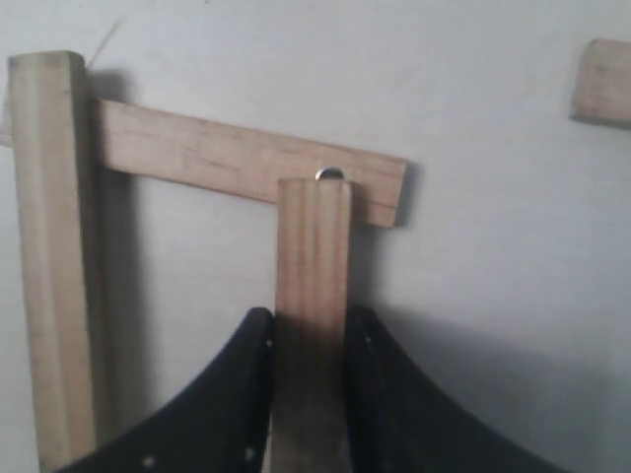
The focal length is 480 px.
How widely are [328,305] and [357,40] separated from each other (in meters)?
0.063

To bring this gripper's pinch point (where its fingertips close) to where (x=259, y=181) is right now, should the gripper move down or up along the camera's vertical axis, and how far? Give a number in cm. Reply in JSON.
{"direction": "up", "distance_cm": 4.0}

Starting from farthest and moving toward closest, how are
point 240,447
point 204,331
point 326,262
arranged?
point 204,331 → point 326,262 → point 240,447

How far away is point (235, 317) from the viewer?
12.5cm

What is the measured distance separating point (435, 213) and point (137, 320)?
8.2cm

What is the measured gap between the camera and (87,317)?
0.113 m

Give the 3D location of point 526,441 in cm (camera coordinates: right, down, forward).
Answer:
(5.1, 5.4, 11.8)

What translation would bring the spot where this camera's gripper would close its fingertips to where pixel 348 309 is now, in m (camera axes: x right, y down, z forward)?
(0.009, -0.010, -0.006)

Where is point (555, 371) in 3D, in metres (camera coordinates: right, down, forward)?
(0.058, 0.037, 0.117)

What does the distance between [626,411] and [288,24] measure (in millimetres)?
124

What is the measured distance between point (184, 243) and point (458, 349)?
7.3 centimetres

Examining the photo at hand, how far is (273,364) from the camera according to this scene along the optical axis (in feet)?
0.290

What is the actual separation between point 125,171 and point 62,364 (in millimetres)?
48

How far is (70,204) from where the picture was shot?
11.1 cm

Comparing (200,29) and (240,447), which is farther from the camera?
(200,29)

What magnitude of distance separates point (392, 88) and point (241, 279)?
6.1 cm

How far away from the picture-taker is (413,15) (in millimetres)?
116

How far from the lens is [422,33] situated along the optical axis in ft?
0.383

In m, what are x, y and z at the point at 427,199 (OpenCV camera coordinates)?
(0.028, -0.005, 0.119)

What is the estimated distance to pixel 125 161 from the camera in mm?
117

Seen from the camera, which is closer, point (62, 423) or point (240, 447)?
point (240, 447)

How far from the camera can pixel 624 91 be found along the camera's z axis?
4.13 inches

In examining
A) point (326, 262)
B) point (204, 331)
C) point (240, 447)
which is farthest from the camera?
point (204, 331)

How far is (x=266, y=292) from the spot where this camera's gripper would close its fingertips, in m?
0.018

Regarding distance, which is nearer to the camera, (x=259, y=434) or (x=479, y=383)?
(x=259, y=434)

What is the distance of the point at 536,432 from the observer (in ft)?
0.386

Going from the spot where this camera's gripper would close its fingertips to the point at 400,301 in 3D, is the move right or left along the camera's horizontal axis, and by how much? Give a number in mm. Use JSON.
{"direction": "right", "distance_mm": 22}
